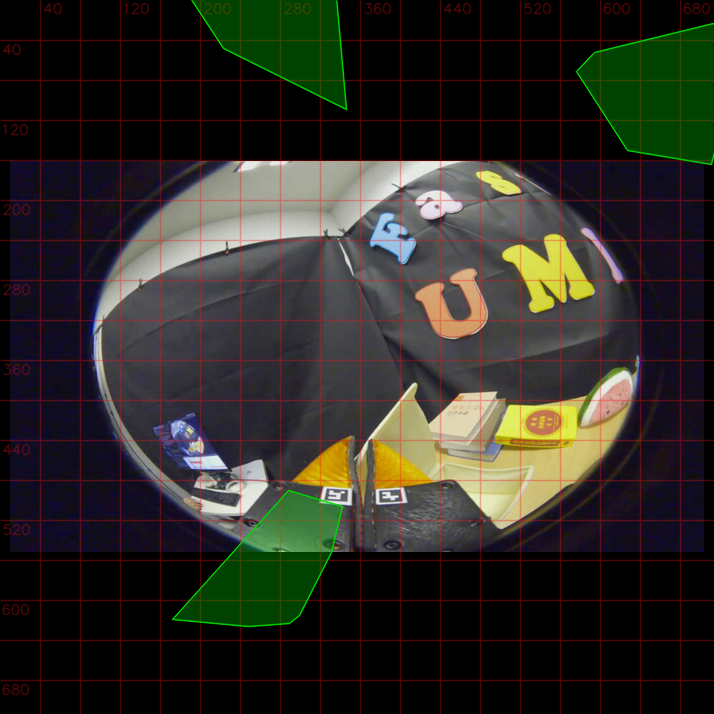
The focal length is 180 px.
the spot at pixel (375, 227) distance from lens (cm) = 86.0
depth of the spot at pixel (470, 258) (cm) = 56.6
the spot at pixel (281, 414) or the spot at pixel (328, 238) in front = spot at pixel (281, 414)
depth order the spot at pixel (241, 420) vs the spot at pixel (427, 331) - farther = spot at pixel (427, 331)
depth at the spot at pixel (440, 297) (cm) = 75.9
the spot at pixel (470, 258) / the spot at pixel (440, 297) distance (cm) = 27.4
